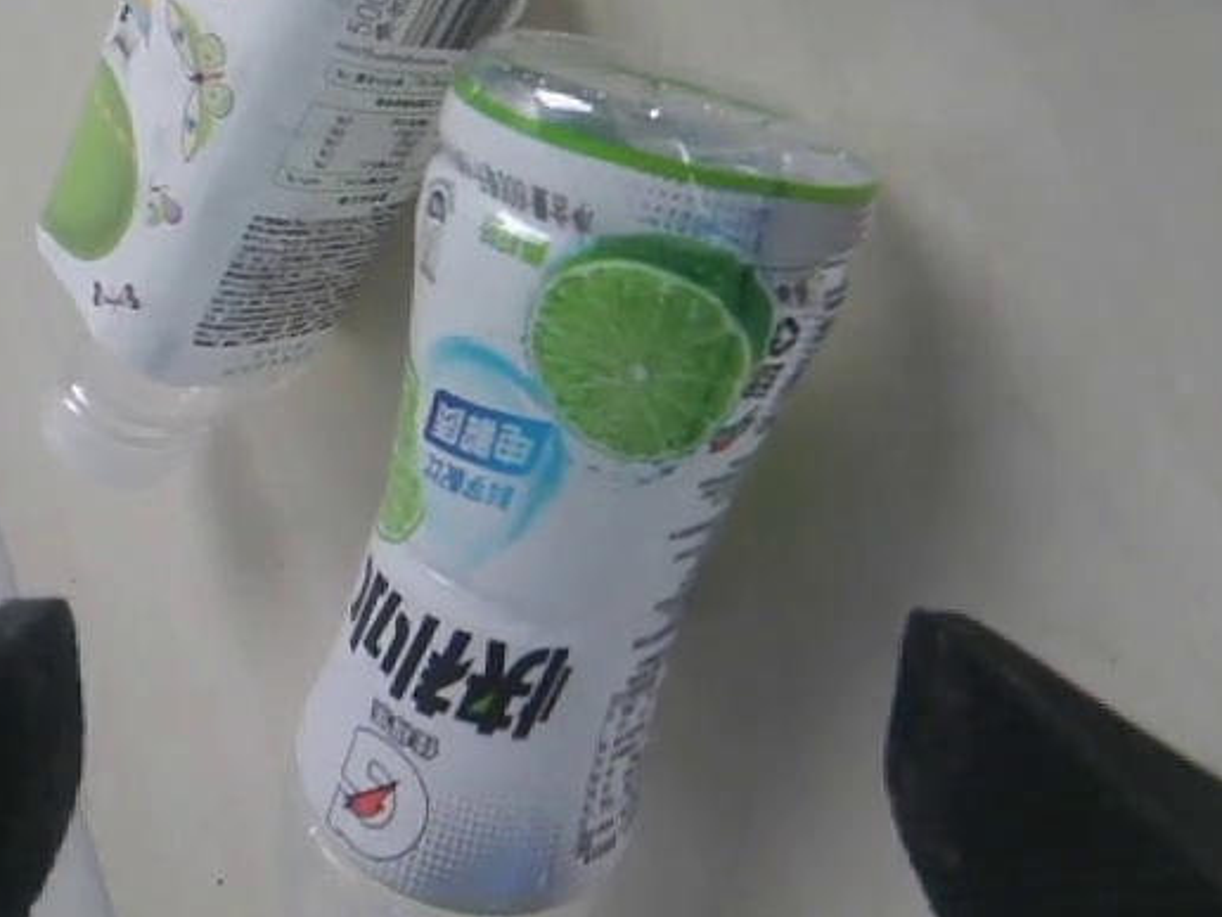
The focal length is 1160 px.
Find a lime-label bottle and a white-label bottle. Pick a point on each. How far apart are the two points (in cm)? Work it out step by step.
Lime-label bottle: at (564, 550), depth ≈ 18.1 cm
White-label bottle: at (259, 126), depth ≈ 21.4 cm
Difference across the image ≈ 9.1 cm
Depth difference = 21.4 - 18.1 = 3.3 cm
Total distance = √(difference across the image² + depth difference²) = √(9.1² + 3.3²) = 9.7 cm
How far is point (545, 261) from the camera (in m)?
0.162
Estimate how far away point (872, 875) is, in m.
0.220
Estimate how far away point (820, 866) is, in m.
0.227
